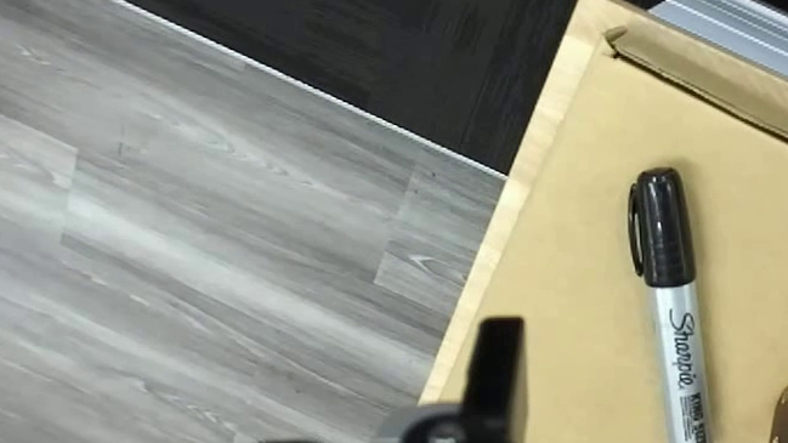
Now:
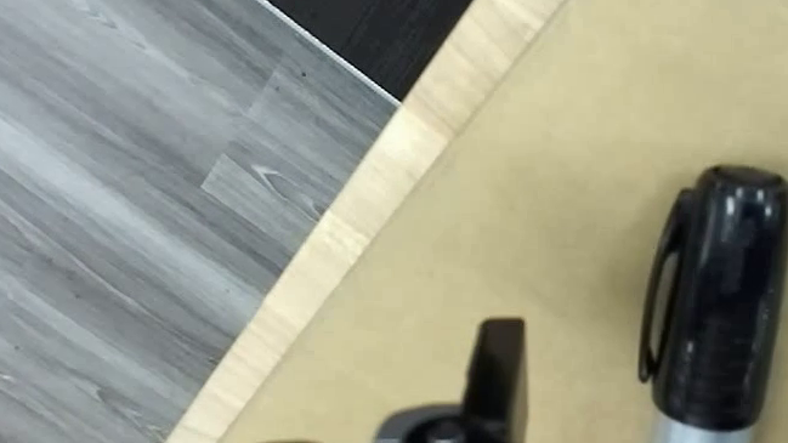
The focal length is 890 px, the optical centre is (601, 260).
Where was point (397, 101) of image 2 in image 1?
[505, 177]
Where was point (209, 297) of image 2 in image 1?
[397, 371]
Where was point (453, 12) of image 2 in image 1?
[538, 97]
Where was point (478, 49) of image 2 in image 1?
[536, 134]
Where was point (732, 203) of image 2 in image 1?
[653, 187]
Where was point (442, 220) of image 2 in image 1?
[537, 224]
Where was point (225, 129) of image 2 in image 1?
[383, 232]
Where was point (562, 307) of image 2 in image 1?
[600, 252]
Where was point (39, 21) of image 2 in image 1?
[232, 183]
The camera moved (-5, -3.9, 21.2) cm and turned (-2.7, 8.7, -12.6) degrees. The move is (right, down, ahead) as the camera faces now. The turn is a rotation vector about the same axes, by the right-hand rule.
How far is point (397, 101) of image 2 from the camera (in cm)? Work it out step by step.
In image 1: (505, 177)
Lens distortion: small
With the camera's turn undone = (505, 177) rotated by (2.7, -8.7, 12.6) degrees = (391, 97)
Parallax in x = 391 - 397 = -6 px, too small to triangulate
Estimated depth: about 116.8 cm
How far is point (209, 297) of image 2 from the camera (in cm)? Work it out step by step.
In image 1: (397, 371)
Lens distortion: small
With the camera's turn undone = (397, 371) rotated by (2.7, -8.7, 12.6) degrees = (235, 269)
Parallax in y = 269 - 297 = -28 px
Pixels from centre = 269 - 260 = 9 px
Depth = (focal length * move down - pixels from centre * move ahead) / parallax = (890 * (-3.9) - 9 * 21.2) / (-28) = (-3471 - 190.8) / (-28) = -3661.8 / (-28) = 130.8 cm
